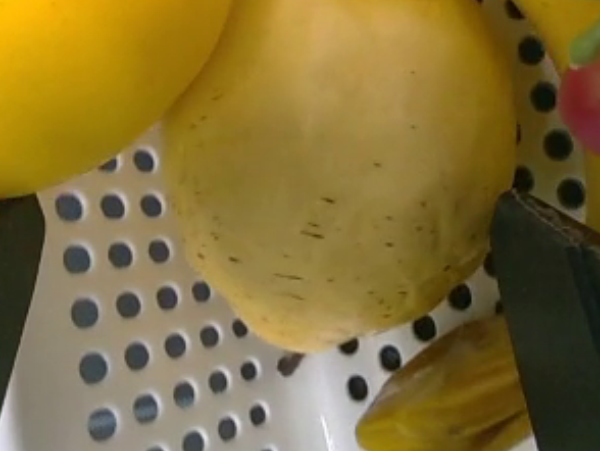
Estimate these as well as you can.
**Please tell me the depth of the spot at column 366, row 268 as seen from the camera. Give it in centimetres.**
14.4 centimeters.

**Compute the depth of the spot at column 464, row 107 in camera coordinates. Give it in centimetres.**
13.6 centimeters.

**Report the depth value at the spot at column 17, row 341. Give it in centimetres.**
14.2 centimeters.

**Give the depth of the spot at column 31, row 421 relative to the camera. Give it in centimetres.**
15.8 centimeters.

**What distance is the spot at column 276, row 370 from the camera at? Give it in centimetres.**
21.4 centimeters.

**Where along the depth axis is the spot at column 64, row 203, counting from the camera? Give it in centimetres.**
17.4 centimeters.

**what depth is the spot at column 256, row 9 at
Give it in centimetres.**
13.6 centimeters.

